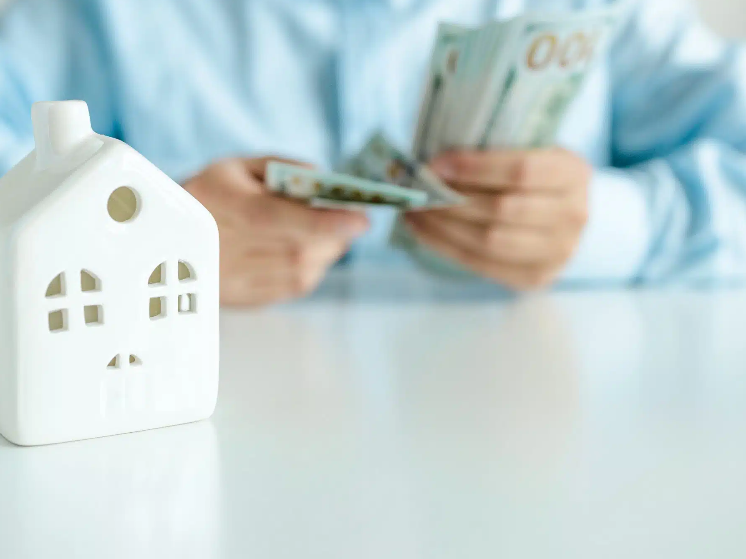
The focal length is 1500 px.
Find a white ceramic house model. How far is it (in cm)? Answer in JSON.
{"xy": [87, 290], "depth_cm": 59.8}
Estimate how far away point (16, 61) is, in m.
1.102
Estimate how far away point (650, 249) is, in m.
0.934
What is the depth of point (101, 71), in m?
1.142
